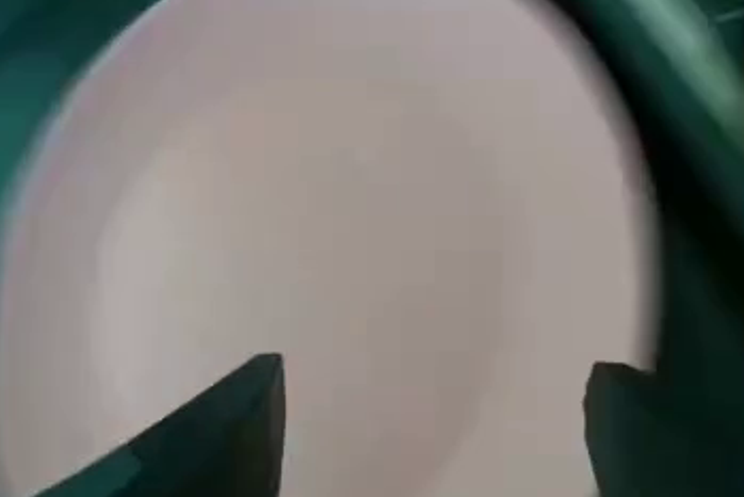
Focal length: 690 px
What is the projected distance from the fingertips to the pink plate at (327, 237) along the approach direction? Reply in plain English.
The gripper's remaining advance to be level with the pink plate at (327, 237) is 12.8cm.
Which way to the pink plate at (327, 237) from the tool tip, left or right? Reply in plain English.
To bring the tool in line with the pink plate at (327, 237), nudge it left.
